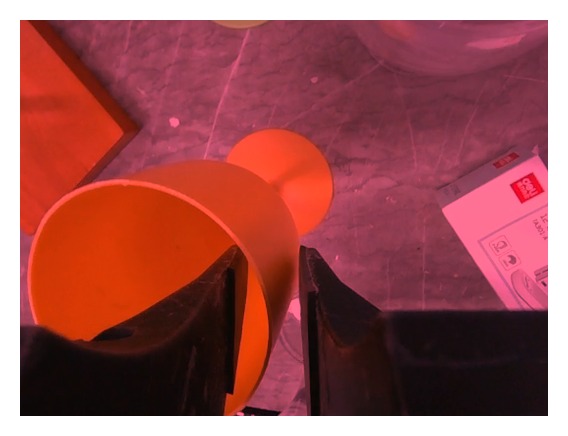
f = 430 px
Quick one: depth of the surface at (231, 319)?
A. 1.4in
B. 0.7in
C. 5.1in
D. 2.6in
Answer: C.
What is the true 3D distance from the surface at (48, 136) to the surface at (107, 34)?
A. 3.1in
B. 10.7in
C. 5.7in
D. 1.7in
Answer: A.
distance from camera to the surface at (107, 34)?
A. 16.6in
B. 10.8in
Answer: B.
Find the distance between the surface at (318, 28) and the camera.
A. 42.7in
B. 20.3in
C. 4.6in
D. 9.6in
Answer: D.
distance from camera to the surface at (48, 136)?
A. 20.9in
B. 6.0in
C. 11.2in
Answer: C.
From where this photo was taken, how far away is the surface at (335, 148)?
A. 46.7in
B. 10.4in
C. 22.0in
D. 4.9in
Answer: B.
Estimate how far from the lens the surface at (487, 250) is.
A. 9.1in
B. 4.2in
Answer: A.
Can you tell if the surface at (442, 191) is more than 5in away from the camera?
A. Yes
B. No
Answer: A.
